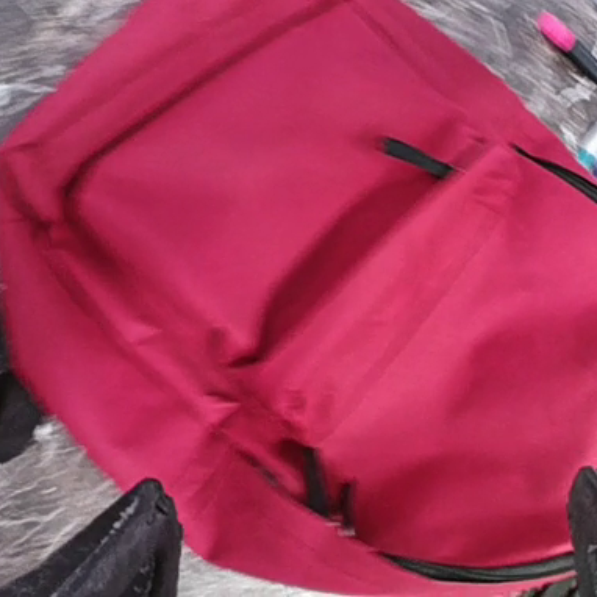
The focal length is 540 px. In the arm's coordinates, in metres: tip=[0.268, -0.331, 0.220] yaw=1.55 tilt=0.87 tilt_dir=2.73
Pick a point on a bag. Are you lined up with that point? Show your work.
Bag: pixel (318, 291)
Where the gripper would land if it went straight down: (231, 454)
Gap right in the image ≈ 0.039 m
Gap up in the image ≈ 0.083 m
Image right, in the arm's axes = (cos(yaw), sin(yaw)) = (cos(1.55), sin(1.55)) = (0.021, 1.000)
Image up, in the arm's axes = (-sin(yaw), cos(yaw)) = (-1.000, 0.021)
Move = gap right * image right + gap up * image up = 0.039 * (0.021, 1.000) + 0.083 * (-1.000, 0.021) = (-0.082, 0.041) m
Target = tip + move = (0.268, -0.331) + (-0.082, 0.041) = (0.186, -0.290) m
Distance to move = sqrt((-0.082)^2 + 0.041^2) = 0.092 m
Lined up (within 0.02 m)? 0.092 >= 0.02, so no
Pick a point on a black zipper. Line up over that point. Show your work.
Black zipper: pixel (557, 566)
Where the gripper would land if it went straight down: (231, 454)
Gap right in the image ≈ 0.120 m
Gap up in the image ≈ -0.053 m
Image right, in the arm's axes = (cos(yaw), sin(yaw)) = (cos(1.55), sin(1.55)) = (0.021, 1.000)
Image up, in the arm's axes = (-sin(yaw), cos(yaw)) = (-1.000, 0.021)
Move = gap right * image right + gap up * image up = 0.120 * (0.021, 1.000) + (-0.053) * (-1.000, 0.021) = (0.056, 0.119) m
Target = tip + move = (0.268, -0.331) + (0.056, 0.119) = (0.324, -0.212) m
Distance to move = sqrt(0.056^2 + 0.119^2) = 0.132 m
Lined up to begin with (within 0.02 m)? 0.132 >= 0.02, so no
